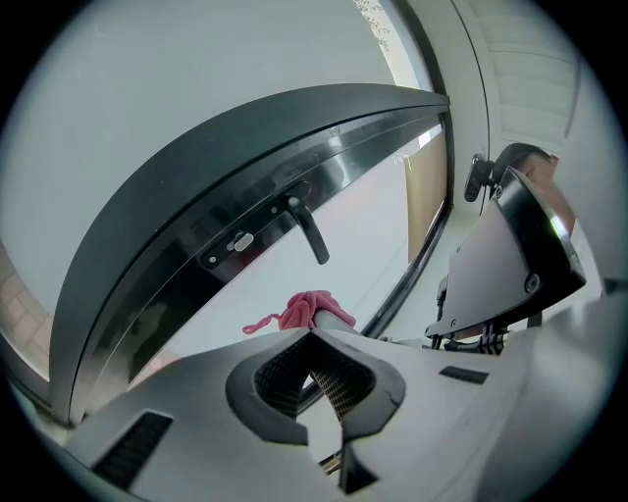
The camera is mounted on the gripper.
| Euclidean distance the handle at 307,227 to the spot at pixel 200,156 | 15.9 cm |
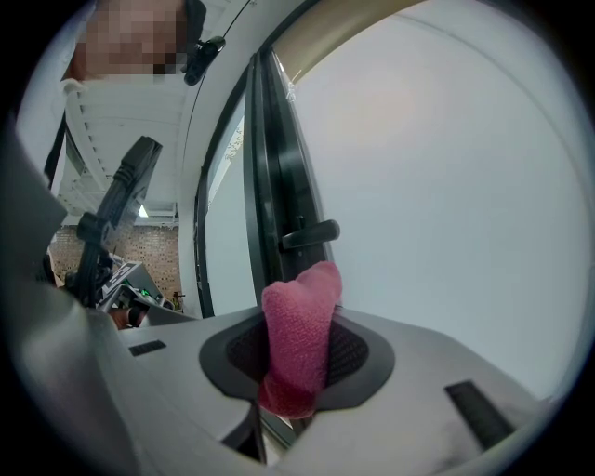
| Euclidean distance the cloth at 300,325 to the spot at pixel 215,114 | 183.8 cm |
